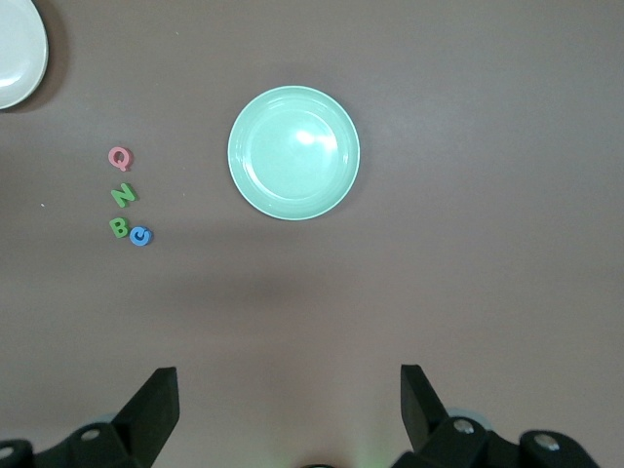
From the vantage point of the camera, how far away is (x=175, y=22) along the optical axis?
564mm

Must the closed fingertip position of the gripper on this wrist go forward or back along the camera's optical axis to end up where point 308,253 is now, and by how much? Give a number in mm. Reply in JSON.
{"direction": "forward", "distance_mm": 453}

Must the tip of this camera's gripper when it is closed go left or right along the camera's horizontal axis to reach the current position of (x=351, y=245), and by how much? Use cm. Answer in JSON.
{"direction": "right", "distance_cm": 7.1}

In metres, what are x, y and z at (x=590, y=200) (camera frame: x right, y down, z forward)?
(0.434, -0.055, 0.587)

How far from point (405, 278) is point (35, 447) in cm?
74.2

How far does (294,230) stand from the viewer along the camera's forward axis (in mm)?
610

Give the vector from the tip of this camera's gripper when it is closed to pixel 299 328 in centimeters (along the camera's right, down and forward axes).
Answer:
(-1.4, 9.7, 47.5)

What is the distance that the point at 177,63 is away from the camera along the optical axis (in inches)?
22.57

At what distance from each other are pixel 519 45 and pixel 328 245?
0.414 m

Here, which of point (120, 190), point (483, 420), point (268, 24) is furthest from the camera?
point (483, 420)

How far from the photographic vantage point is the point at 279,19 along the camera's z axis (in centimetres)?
55.9

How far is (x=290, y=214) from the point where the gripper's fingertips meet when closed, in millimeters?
435

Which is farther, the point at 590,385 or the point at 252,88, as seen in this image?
the point at 590,385

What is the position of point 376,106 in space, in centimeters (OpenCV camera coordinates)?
(9.6, -19.7, 57.5)

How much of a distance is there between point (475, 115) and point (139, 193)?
54.2 cm

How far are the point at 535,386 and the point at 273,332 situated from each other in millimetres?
460

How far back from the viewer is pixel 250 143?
0.584 meters

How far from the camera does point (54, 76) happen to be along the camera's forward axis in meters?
0.582

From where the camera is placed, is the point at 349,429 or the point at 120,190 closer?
the point at 120,190

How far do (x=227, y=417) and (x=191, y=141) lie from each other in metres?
0.482

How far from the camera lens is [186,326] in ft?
2.115

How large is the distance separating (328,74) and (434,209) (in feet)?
0.870

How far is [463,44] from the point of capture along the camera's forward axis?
556mm

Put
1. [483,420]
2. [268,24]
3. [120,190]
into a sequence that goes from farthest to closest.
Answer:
[483,420] → [120,190] → [268,24]

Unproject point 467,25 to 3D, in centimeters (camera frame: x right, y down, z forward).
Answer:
(22.6, -31.0, 55.2)

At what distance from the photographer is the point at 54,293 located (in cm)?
64.3

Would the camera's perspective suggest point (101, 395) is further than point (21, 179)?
Yes
